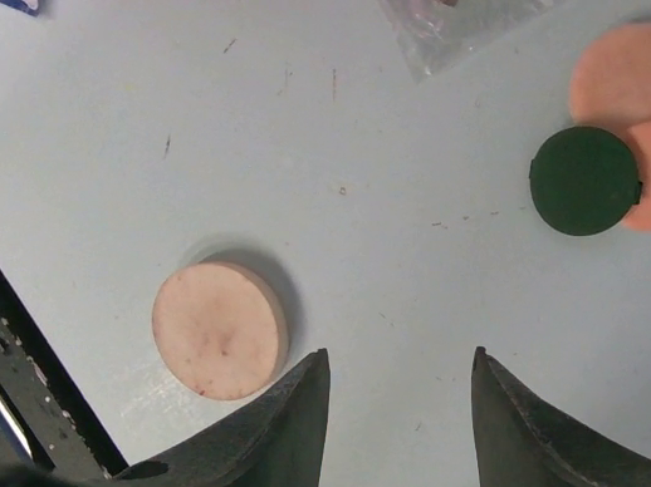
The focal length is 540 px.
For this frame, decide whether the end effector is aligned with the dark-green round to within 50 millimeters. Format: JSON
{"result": false}

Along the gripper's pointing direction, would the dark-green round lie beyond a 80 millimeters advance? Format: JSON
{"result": true}

